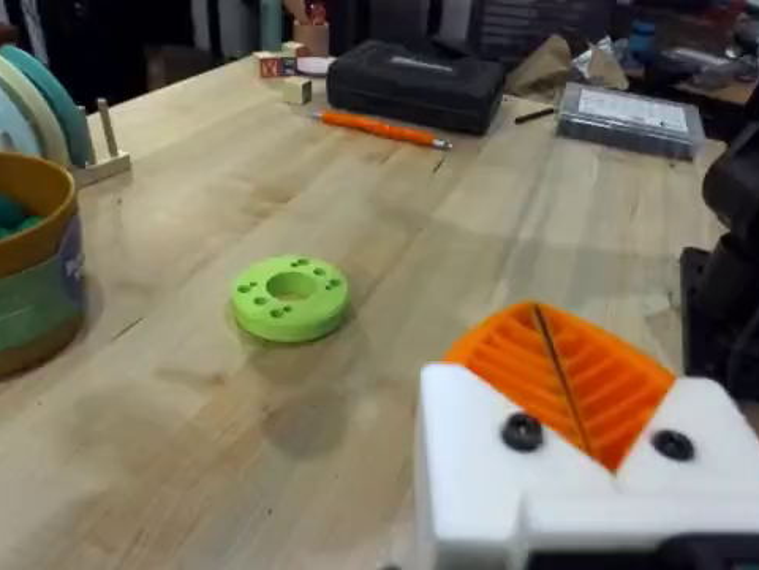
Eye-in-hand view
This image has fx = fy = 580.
Does the green disc at pixel (291, 290) have a width larger than 3.8 cm? Return JSON.
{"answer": true}
Kindly provide the distance between the black case at pixel (396, 84) and the holder at pixel (114, 165). In cm, please. Roughly is fine. Return JSON.
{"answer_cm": 37}
closer one? the black case at pixel (396, 84) / the green disc at pixel (291, 290)
Return JSON.
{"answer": "green disc"}
